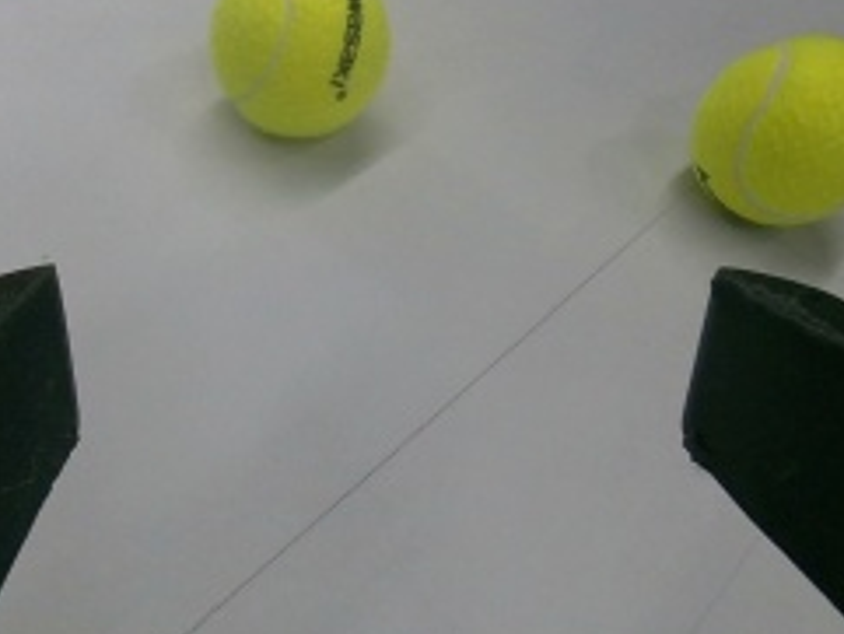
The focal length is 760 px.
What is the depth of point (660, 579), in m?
0.211
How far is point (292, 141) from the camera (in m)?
0.297
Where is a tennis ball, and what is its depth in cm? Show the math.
Pixel: (800, 120)
Edge pixels: (798, 40), (798, 222)
Apparent size = 222 − 40 = 182 px
Actual size ≈ 6.2 cm
Depth = focal length × actual size / apparent size = 760 × 6.2 / 182 = 25.9 cm
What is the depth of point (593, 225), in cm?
29.1
